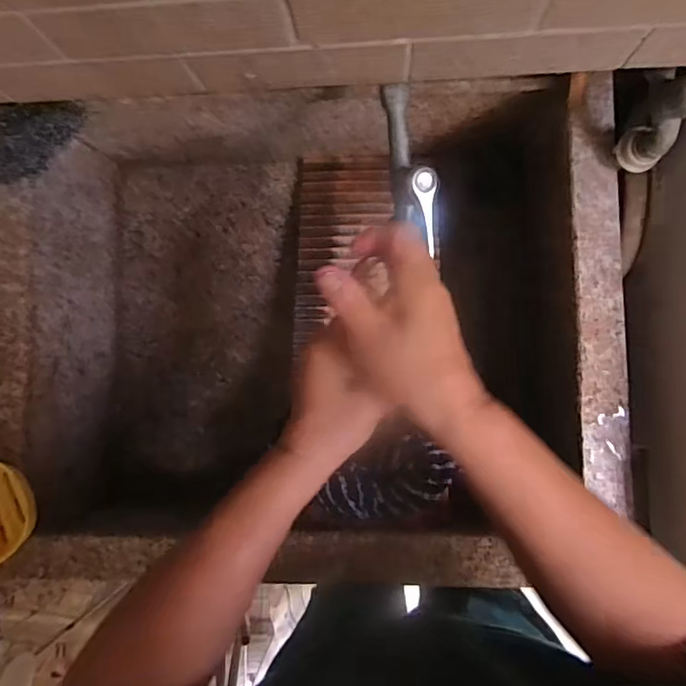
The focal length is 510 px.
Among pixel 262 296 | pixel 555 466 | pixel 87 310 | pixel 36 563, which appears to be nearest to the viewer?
pixel 555 466

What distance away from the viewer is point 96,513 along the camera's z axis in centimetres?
68.9

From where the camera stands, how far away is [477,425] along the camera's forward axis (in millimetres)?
311

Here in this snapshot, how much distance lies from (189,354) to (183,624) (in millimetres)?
445

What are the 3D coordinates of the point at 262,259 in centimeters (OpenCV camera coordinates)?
(-11.5, -11.9, 72.3)

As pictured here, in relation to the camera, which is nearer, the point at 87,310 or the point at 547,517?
the point at 547,517

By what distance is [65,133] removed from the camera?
0.506 metres

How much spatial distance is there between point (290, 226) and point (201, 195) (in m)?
0.139

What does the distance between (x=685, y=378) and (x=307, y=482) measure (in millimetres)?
330

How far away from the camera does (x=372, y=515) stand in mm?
471

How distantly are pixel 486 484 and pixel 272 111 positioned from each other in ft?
1.455

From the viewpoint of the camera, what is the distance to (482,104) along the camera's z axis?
1.770 ft

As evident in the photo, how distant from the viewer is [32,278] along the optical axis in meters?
0.533

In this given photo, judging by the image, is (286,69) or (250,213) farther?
(250,213)

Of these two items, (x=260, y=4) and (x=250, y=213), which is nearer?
(x=260, y=4)

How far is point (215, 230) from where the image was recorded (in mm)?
729

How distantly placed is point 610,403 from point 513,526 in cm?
21.0

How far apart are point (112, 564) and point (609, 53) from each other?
59.0cm

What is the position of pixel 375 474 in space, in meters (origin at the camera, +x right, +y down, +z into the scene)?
(0.029, 0.120, 0.476)

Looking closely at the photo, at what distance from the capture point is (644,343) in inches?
19.07

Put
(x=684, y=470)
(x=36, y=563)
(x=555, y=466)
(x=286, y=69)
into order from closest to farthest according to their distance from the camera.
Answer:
(x=555, y=466)
(x=286, y=69)
(x=684, y=470)
(x=36, y=563)

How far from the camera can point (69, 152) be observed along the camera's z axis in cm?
60.4

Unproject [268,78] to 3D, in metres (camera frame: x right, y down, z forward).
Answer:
(-0.054, -0.189, 0.362)
